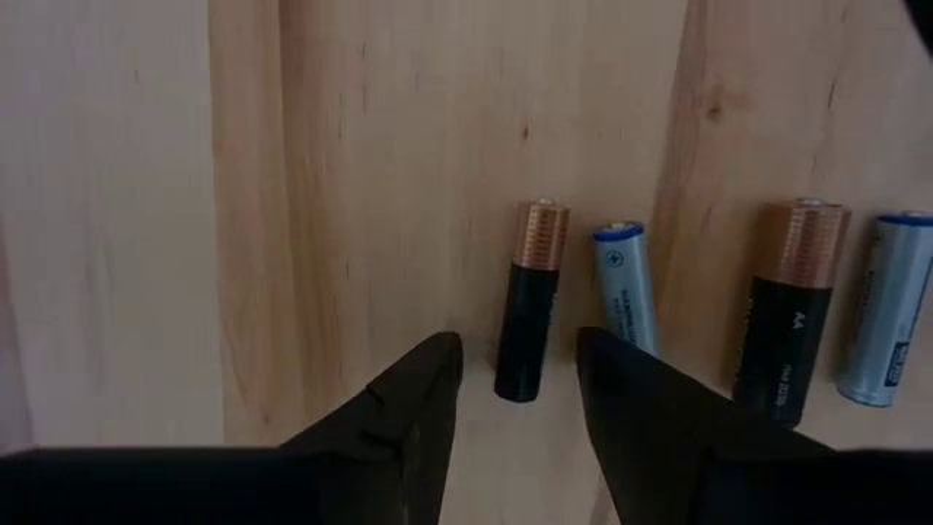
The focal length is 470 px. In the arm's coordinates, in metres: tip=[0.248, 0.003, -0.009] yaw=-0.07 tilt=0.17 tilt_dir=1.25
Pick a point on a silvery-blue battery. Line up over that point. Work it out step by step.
Silvery-blue battery: at (895, 277)
Where the gripper would land: (513, 349)
Gap right in the picture ≈ 0.080 m
Gap up in the picture ≈ 0.018 m
Picture right, in the arm's axes = (cos(yaw), sin(yaw)) = (cos(-0.07), sin(-0.07)) = (0.998, -0.070)
Picture up, in the arm's axes = (-sin(yaw), cos(yaw)) = (0.070, 0.998)
Move = gap right × picture right + gap up × picture up = 0.080 × (0.998, -0.070) + 0.018 × (0.070, 0.998) = (0.081, 0.012) m
Target = tip + move = (0.248, 0.003) + (0.081, 0.012) = (0.329, 0.015) m
Length of the move = √(0.081² + 0.012²) = 0.082 m
Already lined up (within 0.02 m)? 0.082 ≥ 0.02, so no
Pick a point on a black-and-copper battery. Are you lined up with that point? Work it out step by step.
Black-and-copper battery: at (543, 216)
Where the gripper would land: (513, 349)
Gap right in the picture ≈ 0.005 m
Gap up in the picture ≈ 0.031 m
Picture right, in the arm's axes = (cos(yaw), sin(yaw)) = (cos(-0.07), sin(-0.07)) = (0.998, -0.070)
Picture up, in the arm's axes = (-sin(yaw), cos(yaw)) = (0.070, 0.998)
Move = gap right × picture right + gap up × picture up = 0.005 × (0.998, -0.070) + 0.031 × (0.070, 0.998) = (0.007, 0.031) m
Target = tip + move = (0.248, 0.003) + (0.007, 0.031) = (0.255, 0.034) m
Length of the move = √(0.007² + 0.031²) = 0.032 m
Lined up (within 0.02 m)? 0.032 ≥ 0.02, so no
